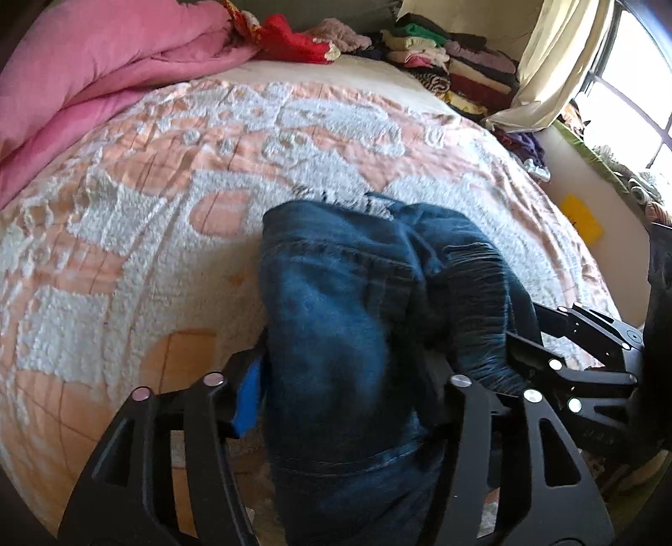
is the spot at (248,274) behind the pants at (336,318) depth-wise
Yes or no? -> Yes
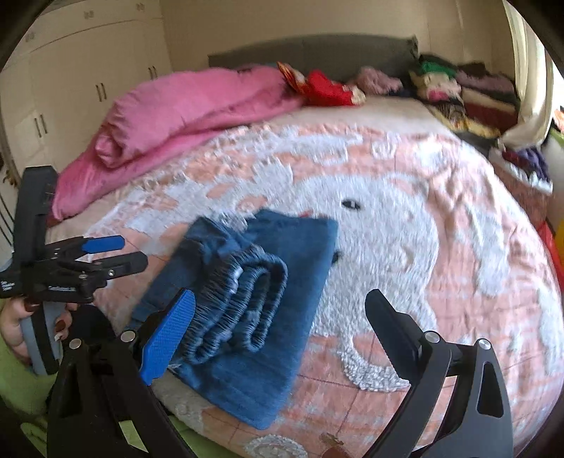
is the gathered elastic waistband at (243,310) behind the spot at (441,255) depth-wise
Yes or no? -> No
